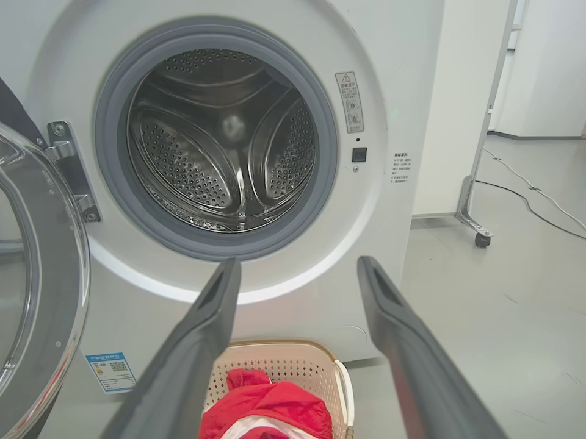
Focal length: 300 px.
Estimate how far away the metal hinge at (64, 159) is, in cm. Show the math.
Real span ≈ 12.5 cm
Endpoints: (52, 122), (85, 221)
Apparent span = √((85 - 52)² + (221 - 122)²) = 104 px
Distance from the camera = focal length · real span / apparent span = 300 · 12.5 / 104 = 36.1 cm
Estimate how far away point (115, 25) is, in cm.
30.1
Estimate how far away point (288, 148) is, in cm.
69.6
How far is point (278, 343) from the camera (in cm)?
47.9
